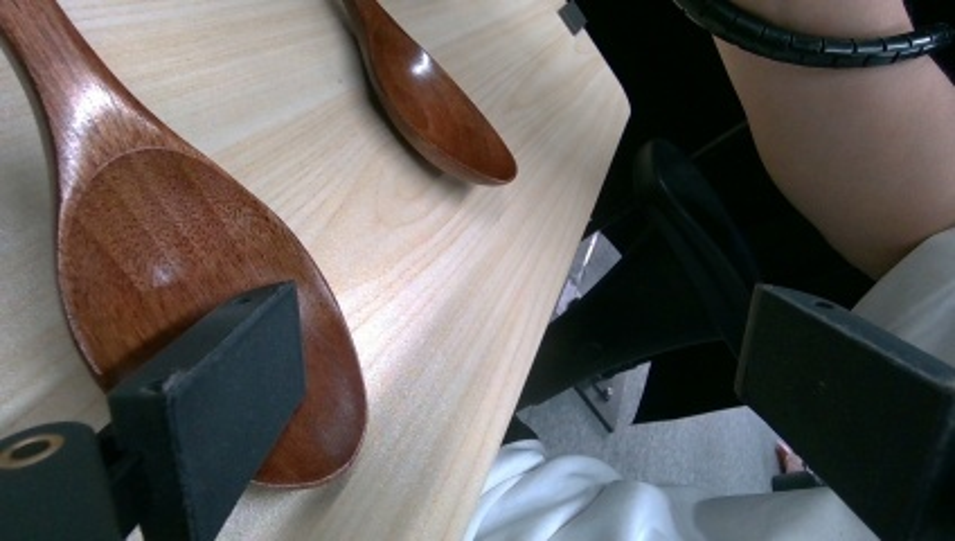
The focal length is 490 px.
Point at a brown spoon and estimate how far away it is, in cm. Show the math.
Pixel: (170, 240)
Opposite edges: (74, 337), (228, 178)
Size in pixels = sqrt((228 - 74)**2 + (337 - 178)**2) = 221 px
True size ~ 3.1 cm
Depth = focal length * true size / size in pixels = 490 * 3.1 / 221 = 6.9 cm
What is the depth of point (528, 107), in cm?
24.3
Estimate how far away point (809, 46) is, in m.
0.18
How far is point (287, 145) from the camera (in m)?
0.13
